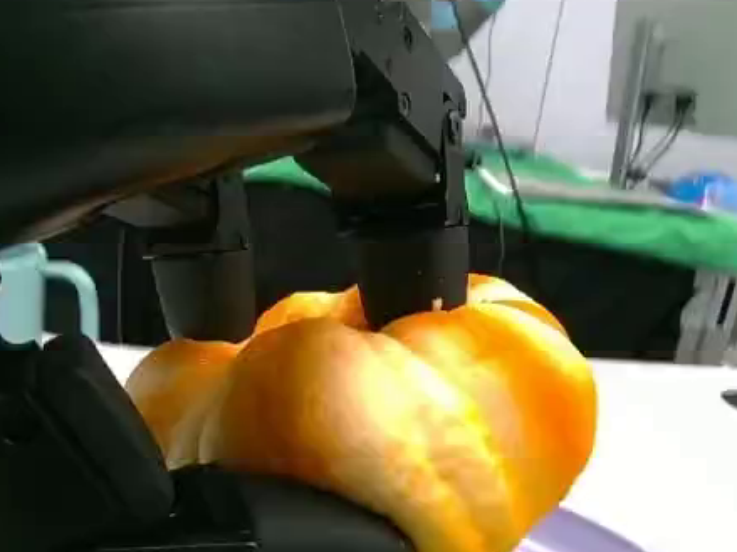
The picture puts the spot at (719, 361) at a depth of 93.5 centimeters.
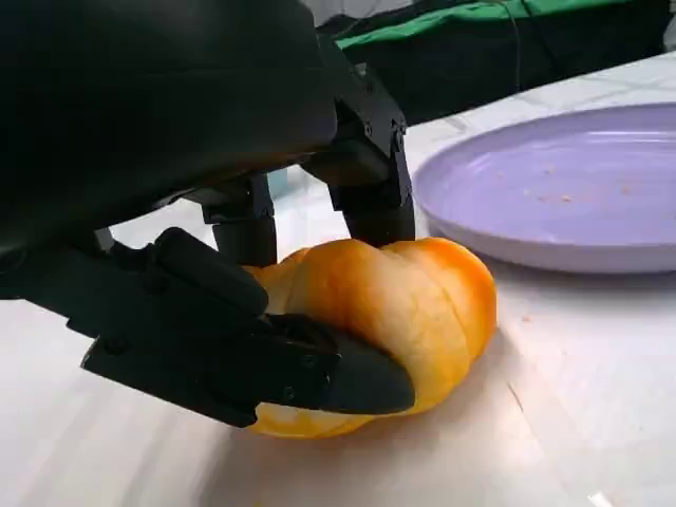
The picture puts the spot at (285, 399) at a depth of 9.0 centimeters.
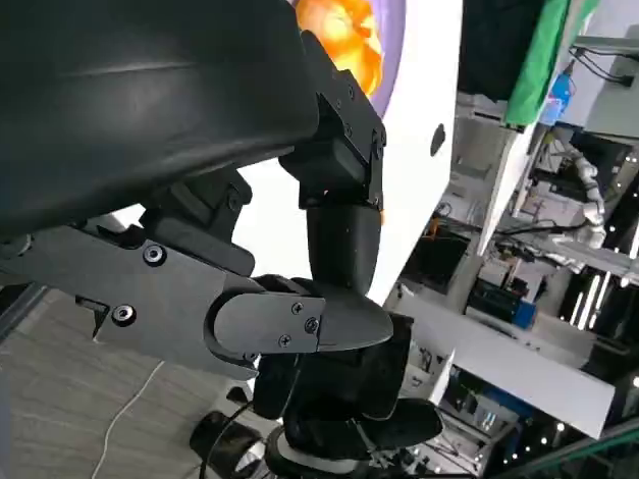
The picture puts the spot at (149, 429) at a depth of 150.6 centimeters.
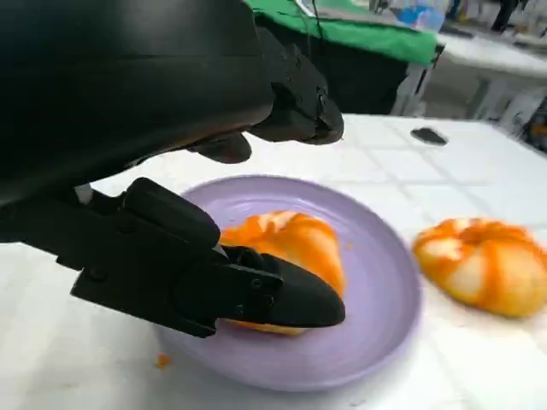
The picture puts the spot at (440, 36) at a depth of 113.7 centimeters.
